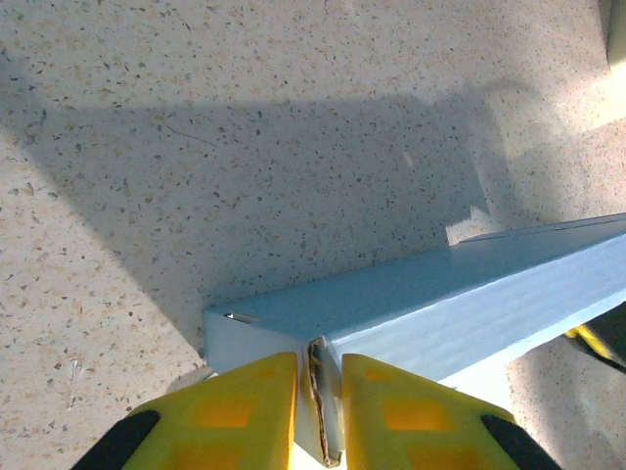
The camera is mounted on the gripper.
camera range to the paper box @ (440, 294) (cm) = 11.7
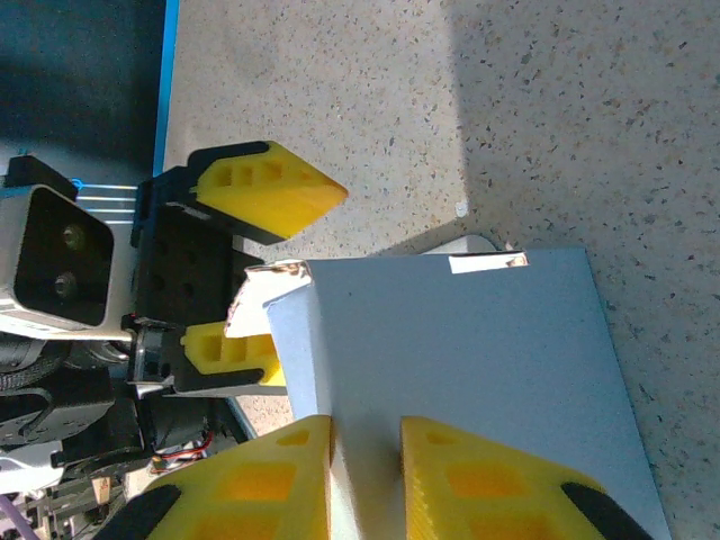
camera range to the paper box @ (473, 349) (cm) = 11.7
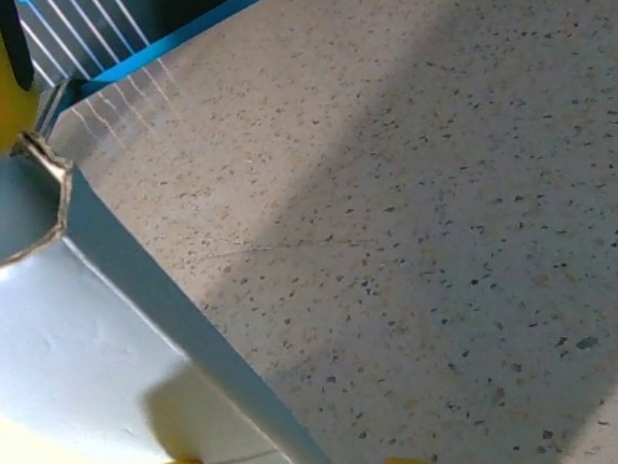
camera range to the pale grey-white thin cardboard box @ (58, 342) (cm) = 6.6
